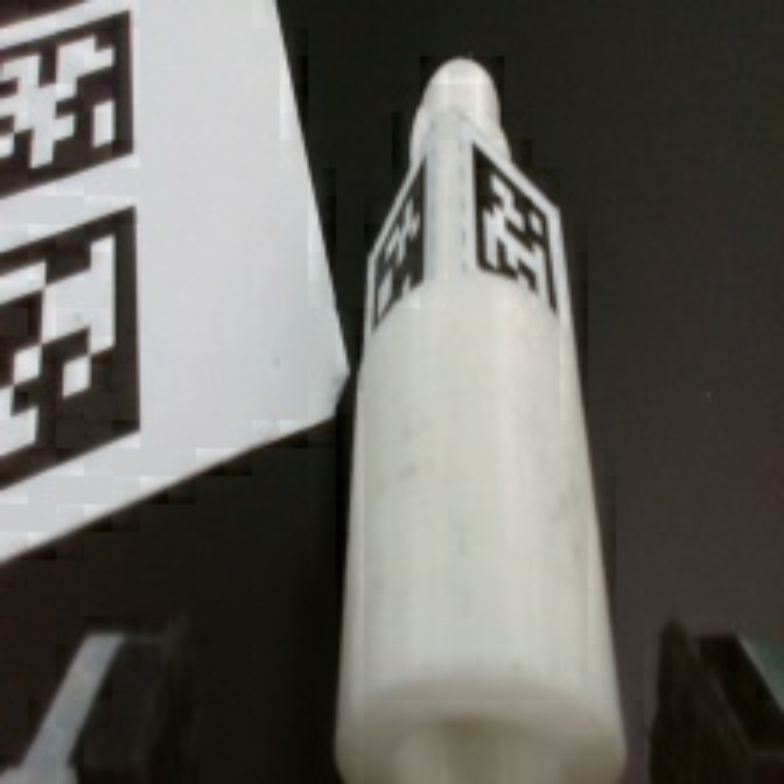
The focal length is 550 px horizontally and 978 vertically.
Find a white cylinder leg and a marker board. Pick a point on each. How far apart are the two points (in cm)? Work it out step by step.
White cylinder leg: pixel (474, 491), depth ≈ 7.6 cm
Marker board: pixel (141, 316), depth ≈ 14.5 cm
Gap across the image ≈ 7.9 cm
Depth gap = 14.5 - 7.6 = 6.9 cm
Straight-line distance = sqrt(gap across the image^2 + depth gap^2) = sqrt(7.9^2 + 6.9^2) = 10.5 cm
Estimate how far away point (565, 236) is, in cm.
15.6
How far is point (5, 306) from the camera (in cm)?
14.6
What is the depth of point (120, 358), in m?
0.14
